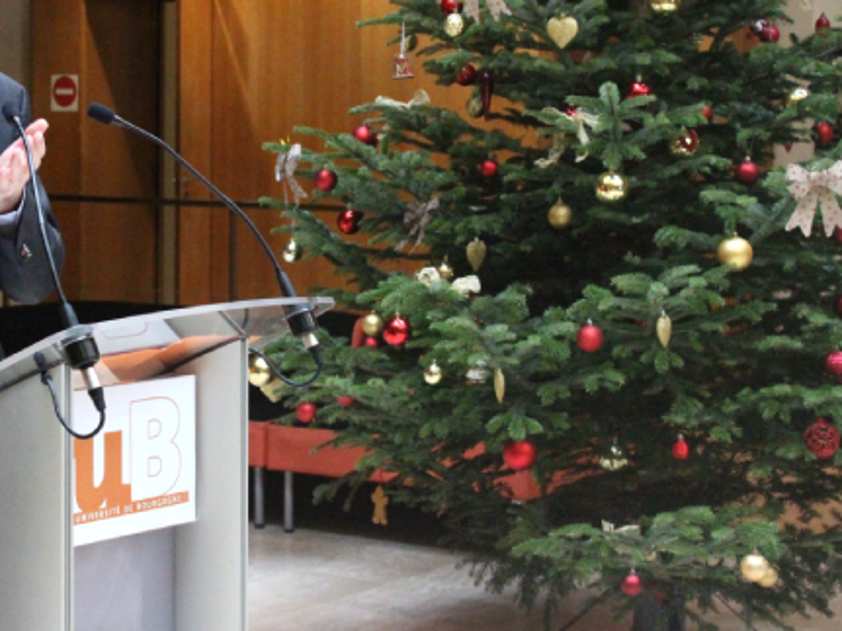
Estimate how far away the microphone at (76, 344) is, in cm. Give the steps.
Edge pixels: (21, 118), (70, 435)
Real span across the line of sight ≈ 33.1 cm
Span in pixels = √((70 - 21)² + (435 - 118)²) = 321 px
Focal length ≈ 2700 px
Depth = focal length × real span / span in pixels = 2700 × 33.1 / 321 = 278.4 cm
